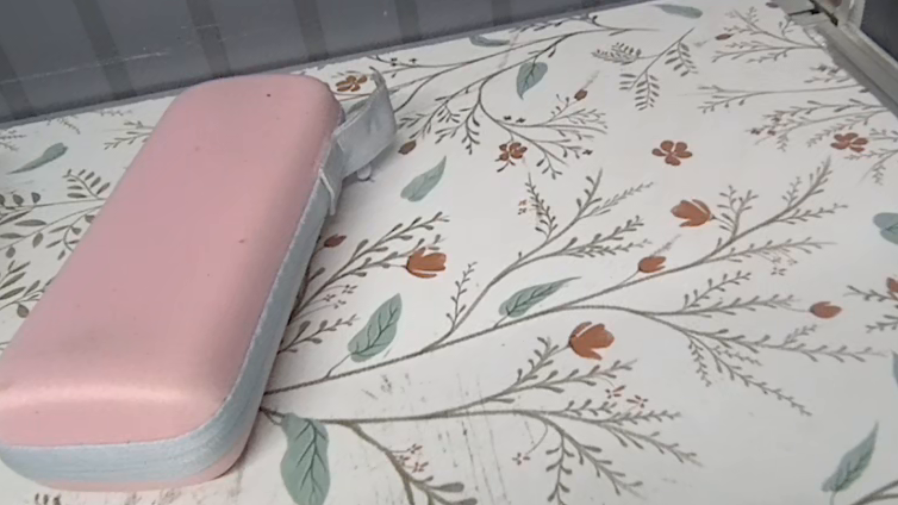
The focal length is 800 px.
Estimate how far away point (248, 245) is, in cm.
26.3
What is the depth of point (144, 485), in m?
0.237
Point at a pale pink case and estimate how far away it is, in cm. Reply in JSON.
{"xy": [126, 385], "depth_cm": 22.4}
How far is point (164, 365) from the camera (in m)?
0.226
